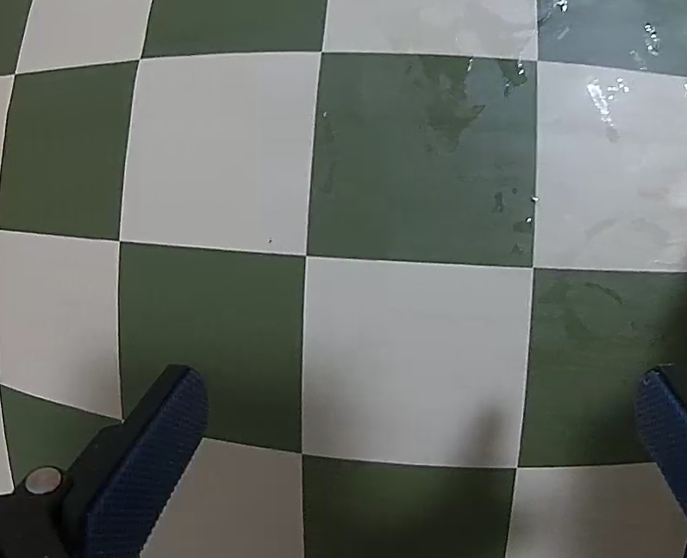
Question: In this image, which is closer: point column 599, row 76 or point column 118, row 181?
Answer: point column 599, row 76

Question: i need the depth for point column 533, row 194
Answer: roughly 17.9 cm

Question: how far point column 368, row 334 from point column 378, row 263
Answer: roughly 2.6 cm

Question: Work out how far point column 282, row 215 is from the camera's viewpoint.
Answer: roughly 19.5 cm

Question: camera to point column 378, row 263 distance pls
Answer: roughly 19.0 cm

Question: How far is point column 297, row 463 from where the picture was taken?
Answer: roughly 20.0 cm

